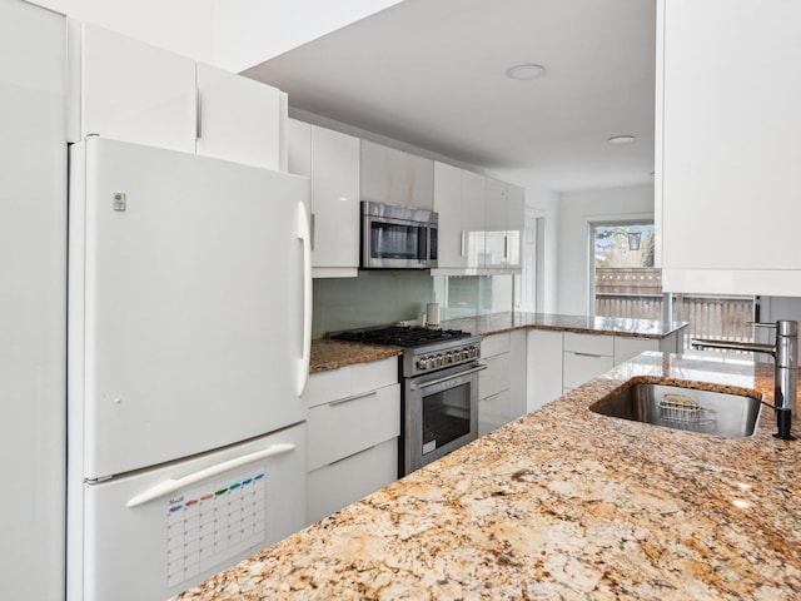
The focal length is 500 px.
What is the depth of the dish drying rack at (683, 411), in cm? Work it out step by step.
Endpoints: (659, 408), (715, 413)
Physical size ~ 20.3 cm
Size in the image = sqrt((715 - 659)**2 + (413 - 408)**2) = 56 px
Depth = focal length * physical size / size in the image = 500 * 20.3 / 56 = 181.2 cm
